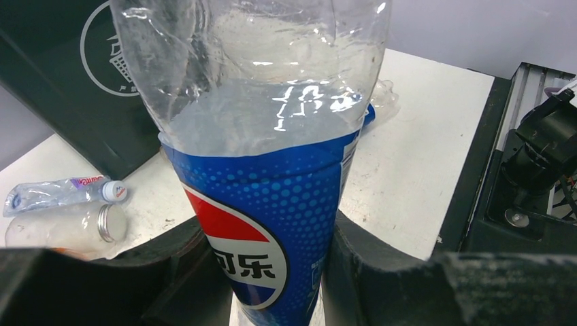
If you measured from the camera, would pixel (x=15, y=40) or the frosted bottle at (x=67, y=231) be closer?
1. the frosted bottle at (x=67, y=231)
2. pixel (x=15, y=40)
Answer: 2.
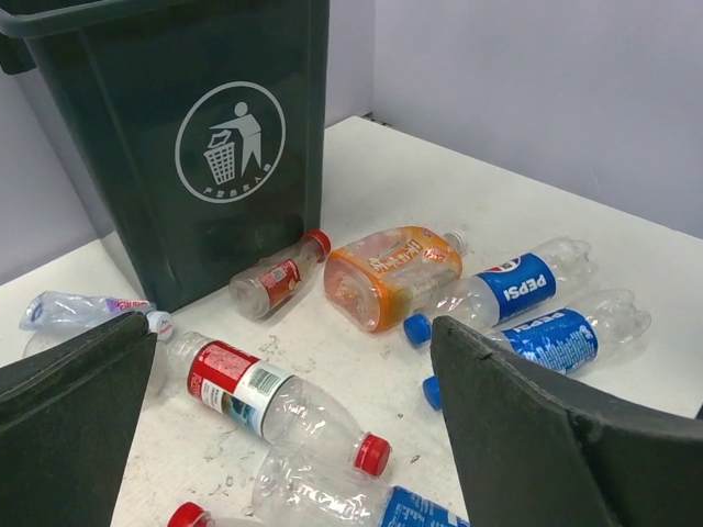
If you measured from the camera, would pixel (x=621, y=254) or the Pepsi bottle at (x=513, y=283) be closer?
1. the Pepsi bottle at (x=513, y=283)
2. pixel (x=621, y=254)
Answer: 1.
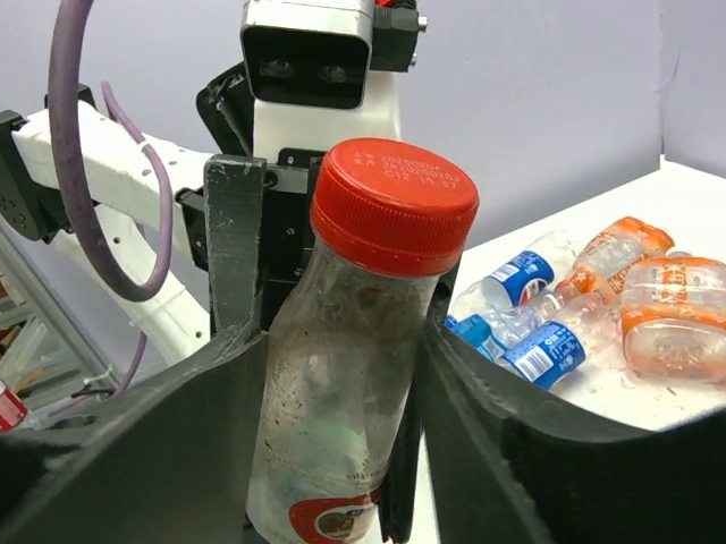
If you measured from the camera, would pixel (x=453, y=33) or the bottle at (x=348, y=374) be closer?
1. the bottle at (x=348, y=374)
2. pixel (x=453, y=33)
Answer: 1.
